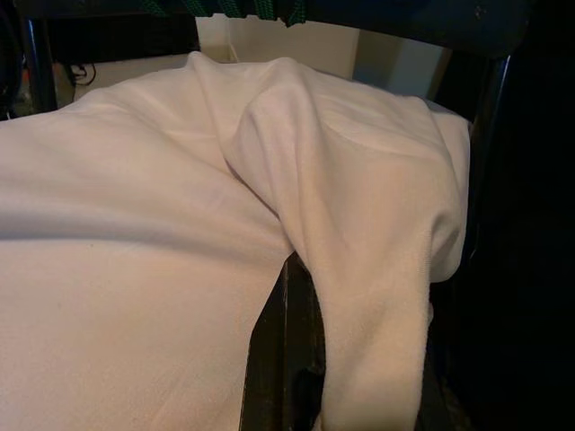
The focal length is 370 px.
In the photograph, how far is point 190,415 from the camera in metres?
0.09

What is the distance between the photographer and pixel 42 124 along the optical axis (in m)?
0.14

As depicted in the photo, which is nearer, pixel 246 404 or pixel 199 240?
pixel 246 404

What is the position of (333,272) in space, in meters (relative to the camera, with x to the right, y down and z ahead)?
(0.010, 0.013, 0.078)

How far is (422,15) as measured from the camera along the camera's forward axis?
0.27m

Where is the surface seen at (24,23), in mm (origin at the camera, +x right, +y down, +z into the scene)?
(-253, -179, 349)

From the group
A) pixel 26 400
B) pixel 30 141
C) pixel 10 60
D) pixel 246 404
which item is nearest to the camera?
pixel 246 404

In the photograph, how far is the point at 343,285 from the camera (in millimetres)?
76

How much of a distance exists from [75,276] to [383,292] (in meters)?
0.09

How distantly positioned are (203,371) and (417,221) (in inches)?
2.63

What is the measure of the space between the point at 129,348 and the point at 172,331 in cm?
1.1

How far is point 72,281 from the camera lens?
0.11 metres

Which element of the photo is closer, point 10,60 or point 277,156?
point 277,156

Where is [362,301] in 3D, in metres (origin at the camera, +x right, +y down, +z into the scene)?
(0.015, 0.019, 0.074)

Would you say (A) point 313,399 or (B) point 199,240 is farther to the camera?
(B) point 199,240

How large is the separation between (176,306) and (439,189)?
0.266ft

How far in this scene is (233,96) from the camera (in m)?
0.16

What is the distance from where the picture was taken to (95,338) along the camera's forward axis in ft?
0.32

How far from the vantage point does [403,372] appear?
65 mm

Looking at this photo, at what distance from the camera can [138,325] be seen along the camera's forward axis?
0.324 feet

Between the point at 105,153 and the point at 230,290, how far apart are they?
7.3cm

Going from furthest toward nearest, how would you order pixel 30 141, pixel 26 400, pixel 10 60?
pixel 10 60, pixel 30 141, pixel 26 400
